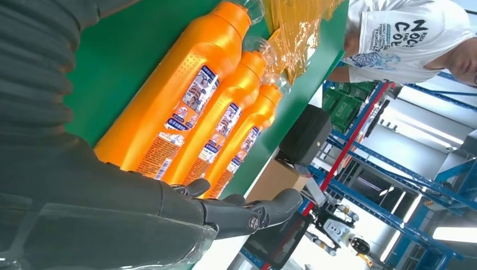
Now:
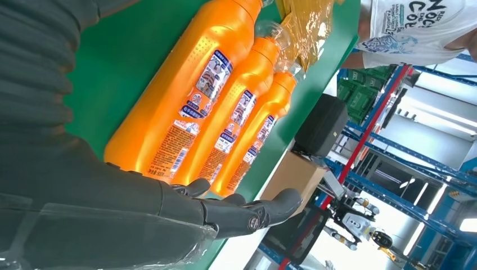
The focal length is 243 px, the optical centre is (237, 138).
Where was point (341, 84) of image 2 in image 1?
[328, 93]
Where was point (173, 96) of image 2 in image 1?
[159, 109]
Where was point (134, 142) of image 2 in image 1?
[117, 153]
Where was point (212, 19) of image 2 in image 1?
[201, 36]
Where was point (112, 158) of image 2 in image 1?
hidden
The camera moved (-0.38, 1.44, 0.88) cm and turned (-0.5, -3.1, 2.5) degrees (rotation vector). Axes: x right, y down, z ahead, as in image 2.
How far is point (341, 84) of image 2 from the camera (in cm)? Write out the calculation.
Match in image 1: (328, 93)
Lens distortion: small
Corrected for the turn = (328, 93) rotated by (0.5, 3.1, -2.5) degrees = (341, 85)
Disparity in y = 85 - 84 = 1 px, too small to triangulate
Estimated depth: about 288.0 cm
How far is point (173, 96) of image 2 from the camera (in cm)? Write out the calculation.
Match in image 1: (159, 109)
Lens distortion: small
Corrected for the turn = (159, 109) rotated by (0.5, 3.1, -2.5) degrees = (172, 110)
Disparity in y = 110 - 96 = 14 px
Pixels from centre = 110 - 138 = -28 px
Depth = (focal length * move down - pixels from centre * move ahead) / disparity = (243 * 1.44 - (-28) * 0.88) / 14 = (349.92 - (-24.64)) / 14 = 374.56 / 14 = 26.8 cm
